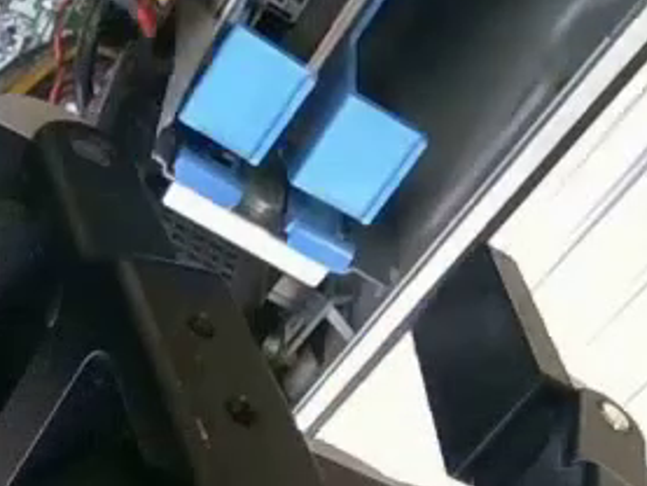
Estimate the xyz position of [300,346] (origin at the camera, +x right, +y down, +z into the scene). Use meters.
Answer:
(-0.007, 0.029, 0.261)

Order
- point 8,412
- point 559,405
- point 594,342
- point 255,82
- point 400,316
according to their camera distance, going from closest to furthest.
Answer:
point 8,412 < point 559,405 < point 255,82 < point 400,316 < point 594,342

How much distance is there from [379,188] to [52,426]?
132mm

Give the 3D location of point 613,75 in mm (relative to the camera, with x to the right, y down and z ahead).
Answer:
(59, -34, 190)

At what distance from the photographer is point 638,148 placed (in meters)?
0.383

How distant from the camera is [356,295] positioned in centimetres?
24.4

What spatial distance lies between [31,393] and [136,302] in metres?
0.020

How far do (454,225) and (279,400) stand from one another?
0.135 meters

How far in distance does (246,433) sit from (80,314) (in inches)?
0.94

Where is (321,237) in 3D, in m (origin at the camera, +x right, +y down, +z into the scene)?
(-0.001, -0.001, 0.217)

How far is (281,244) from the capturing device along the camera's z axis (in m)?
0.223

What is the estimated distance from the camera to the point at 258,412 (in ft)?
0.269

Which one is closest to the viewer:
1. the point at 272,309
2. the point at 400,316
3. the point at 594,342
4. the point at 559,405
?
the point at 559,405

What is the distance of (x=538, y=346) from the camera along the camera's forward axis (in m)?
0.135

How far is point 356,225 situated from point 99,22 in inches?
4.55

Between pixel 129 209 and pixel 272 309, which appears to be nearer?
pixel 129 209

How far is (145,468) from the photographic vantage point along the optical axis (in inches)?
3.11

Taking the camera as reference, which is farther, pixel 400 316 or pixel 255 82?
pixel 400 316

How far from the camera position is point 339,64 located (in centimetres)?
21.5

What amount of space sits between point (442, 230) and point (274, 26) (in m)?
0.061

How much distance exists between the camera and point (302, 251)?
22.3cm

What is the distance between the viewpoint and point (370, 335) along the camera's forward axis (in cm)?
22.7
